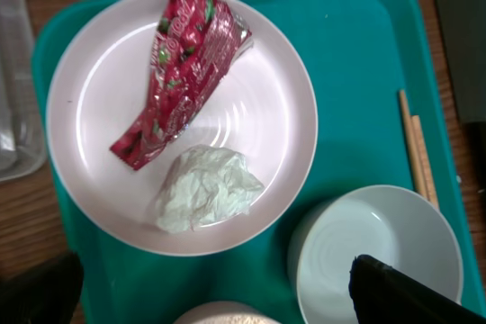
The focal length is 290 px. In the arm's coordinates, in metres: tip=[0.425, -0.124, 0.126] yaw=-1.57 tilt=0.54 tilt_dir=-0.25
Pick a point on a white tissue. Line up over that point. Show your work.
White tissue: pixel (203, 190)
Spot straight below the gripper: (194, 222)
Offset right in the image ≈ 0.006 m
Offset up in the image ≈ 0.022 m
Image right, in the arm's axes = (cos(yaw), sin(yaw)) = (cos(-1.57), sin(-1.57)) = (0.001, -1.000)
Image up, in the arm's axes = (-sin(yaw), cos(yaw)) = (1.000, 0.001)
Move = offset right × image right + offset up × image up = 0.006 × (0.001, -1.000) + 0.022 × (1.000, 0.001) = (0.022, -0.006) m
New position = tip + move = (0.425, -0.124) + (0.022, -0.006) = (0.447, -0.130) m
Length of the move = √(0.022² + (-0.006)²) = 0.023 m
Already lined up (within 0.02 m)? 0.023 ≥ 0.02, so no
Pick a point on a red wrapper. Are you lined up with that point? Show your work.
Red wrapper: pixel (185, 82)
Spot straight below the gripper: (194, 222)
Offset right in the image ≈ -0.007 m
Offset up in the image ≈ 0.095 m
Image right, in the arm's axes = (cos(yaw), sin(yaw)) = (cos(-1.57), sin(-1.57)) = (0.001, -1.000)
Image up, in the arm's axes = (-sin(yaw), cos(yaw)) = (1.000, 0.001)
Move = offset right × image right + offset up × image up = -0.007 × (0.001, -1.000) + 0.095 × (1.000, 0.001) = (0.095, 0.007) m
New position = tip + move = (0.425, -0.124) + (0.095, 0.007) = (0.520, -0.117) m
Length of the move = √(0.095² + 0.007²) = 0.095 m
Lined up (within 0.02 m)? 0.095 ≥ 0.02, so no
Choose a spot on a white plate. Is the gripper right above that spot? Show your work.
White plate: pixel (92, 100)
Spot straight below the gripper: (194, 222)
Offset right in the image ≈ -0.073 m
Offset up in the image ≈ 0.084 m
Image right, in the arm's axes = (cos(yaw), sin(yaw)) = (cos(-1.57), sin(-1.57)) = (0.001, -1.000)
Image up, in the arm's axes = (-sin(yaw), cos(yaw)) = (1.000, 0.001)
Move = offset right × image right + offset up × image up = -0.073 × (0.001, -1.000) + 0.084 × (1.000, 0.001) = (0.084, 0.073) m
New position = tip + move = (0.425, -0.124) + (0.084, 0.073) = (0.509, -0.051) m
Length of the move = √(0.084² + 0.073²) = 0.111 m
Lined up (within 0.02 m)? 0.111 ≥ 0.02, so no
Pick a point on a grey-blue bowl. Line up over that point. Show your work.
Grey-blue bowl: pixel (379, 243)
Spot straight below the gripper: (194, 222)
Offset right in the image ≈ 0.153 m
Offset up in the image ≈ -0.021 m
Image right, in the arm's axes = (cos(yaw), sin(yaw)) = (cos(-1.57), sin(-1.57)) = (0.001, -1.000)
Image up, in the arm's axes = (-sin(yaw), cos(yaw)) = (1.000, 0.001)
Move = offset right × image right + offset up × image up = 0.153 × (0.001, -1.000) + (-0.021) × (1.000, 0.001) = (-0.021, -0.153) m
New position = tip + move = (0.425, -0.124) + (-0.021, -0.153) = (0.404, -0.277) m
Length of the move = √((-0.021)² + (-0.153)²) = 0.154 m
Already lined up (within 0.02 m)? 0.154 ≥ 0.02, so no
